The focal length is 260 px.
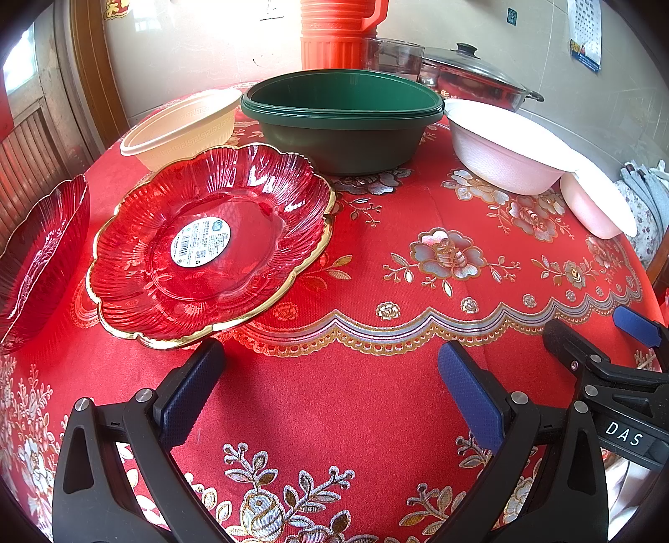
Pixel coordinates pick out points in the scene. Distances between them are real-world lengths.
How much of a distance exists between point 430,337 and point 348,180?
0.134m

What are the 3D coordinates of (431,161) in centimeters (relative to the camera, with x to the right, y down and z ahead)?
(9.4, -10.6, 21.5)

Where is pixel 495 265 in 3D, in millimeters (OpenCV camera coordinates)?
(108, -6, 146)

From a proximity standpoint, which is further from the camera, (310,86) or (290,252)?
(310,86)

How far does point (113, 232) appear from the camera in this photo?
133 millimetres

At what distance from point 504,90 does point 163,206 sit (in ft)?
1.499

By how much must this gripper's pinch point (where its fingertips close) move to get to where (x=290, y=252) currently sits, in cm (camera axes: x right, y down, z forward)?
(-2.1, -4.6, 0.5)

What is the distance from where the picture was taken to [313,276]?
142mm

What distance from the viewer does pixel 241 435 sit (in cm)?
9.2

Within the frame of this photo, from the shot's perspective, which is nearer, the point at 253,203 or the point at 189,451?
the point at 189,451

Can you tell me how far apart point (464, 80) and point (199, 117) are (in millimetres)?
372

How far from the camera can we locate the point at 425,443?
0.090 metres

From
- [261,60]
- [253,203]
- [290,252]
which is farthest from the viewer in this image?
[261,60]

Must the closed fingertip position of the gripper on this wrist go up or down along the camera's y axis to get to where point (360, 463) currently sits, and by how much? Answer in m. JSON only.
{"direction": "down", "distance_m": 0.044}

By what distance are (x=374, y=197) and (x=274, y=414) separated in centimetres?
15.3

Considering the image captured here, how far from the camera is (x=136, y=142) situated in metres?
0.202

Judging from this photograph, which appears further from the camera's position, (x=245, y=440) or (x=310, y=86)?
(x=310, y=86)

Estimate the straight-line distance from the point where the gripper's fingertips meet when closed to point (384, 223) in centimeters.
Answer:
8.4

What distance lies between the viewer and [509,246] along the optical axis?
0.510ft

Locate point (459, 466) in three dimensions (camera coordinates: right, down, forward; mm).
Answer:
(57, 87, 81)

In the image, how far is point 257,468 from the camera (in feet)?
0.274

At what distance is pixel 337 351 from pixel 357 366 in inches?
0.47

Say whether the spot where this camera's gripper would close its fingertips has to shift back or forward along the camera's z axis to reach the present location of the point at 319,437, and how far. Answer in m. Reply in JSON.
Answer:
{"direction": "back", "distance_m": 0.037}

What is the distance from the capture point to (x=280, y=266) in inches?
5.23

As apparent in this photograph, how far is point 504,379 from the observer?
104 millimetres

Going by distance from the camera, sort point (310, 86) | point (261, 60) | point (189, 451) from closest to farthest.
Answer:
point (189, 451) < point (310, 86) < point (261, 60)

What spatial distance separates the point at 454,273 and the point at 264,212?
12.8 cm
